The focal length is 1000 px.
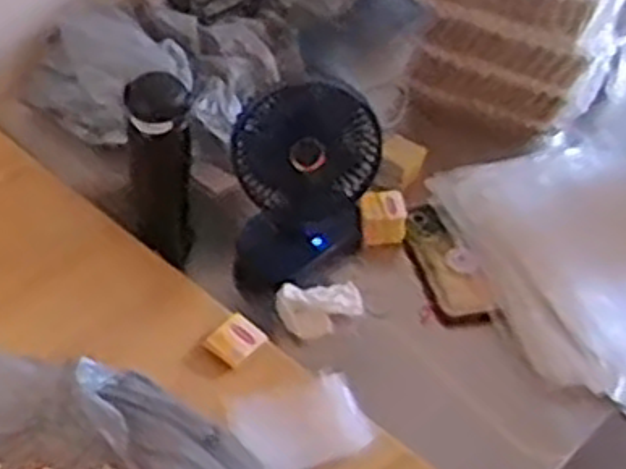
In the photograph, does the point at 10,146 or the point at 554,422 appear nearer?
the point at 554,422

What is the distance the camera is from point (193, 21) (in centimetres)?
116.3

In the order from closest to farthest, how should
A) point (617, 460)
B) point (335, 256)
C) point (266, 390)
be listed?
point (266, 390) < point (335, 256) < point (617, 460)

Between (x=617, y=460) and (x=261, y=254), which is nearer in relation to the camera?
(x=261, y=254)

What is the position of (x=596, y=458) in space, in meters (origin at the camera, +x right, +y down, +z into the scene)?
(0.372, 0.298, 1.374)

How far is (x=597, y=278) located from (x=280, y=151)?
34.0cm

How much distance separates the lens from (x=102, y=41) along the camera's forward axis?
3.625 feet

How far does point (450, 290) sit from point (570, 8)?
336 mm

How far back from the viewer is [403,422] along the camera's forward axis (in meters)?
1.007

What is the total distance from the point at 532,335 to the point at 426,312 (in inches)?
4.22

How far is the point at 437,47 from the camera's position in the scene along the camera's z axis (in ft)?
4.157

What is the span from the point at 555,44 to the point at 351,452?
22.35 inches

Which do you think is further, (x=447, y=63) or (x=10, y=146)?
(x=447, y=63)

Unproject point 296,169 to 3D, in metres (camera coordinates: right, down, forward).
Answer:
(-0.017, -0.066, 1.023)

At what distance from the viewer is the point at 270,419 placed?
84.7 cm

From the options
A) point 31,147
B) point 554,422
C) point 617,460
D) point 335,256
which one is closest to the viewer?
point 554,422

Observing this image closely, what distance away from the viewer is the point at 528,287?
1.039 meters

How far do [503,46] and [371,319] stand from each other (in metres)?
0.397

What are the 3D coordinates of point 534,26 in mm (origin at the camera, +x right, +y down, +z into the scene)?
(246, -233, 1173)

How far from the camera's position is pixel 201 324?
99.1 centimetres

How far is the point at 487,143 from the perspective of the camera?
51.59 inches

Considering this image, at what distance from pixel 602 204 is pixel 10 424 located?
0.681 meters

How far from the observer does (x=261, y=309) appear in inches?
42.53
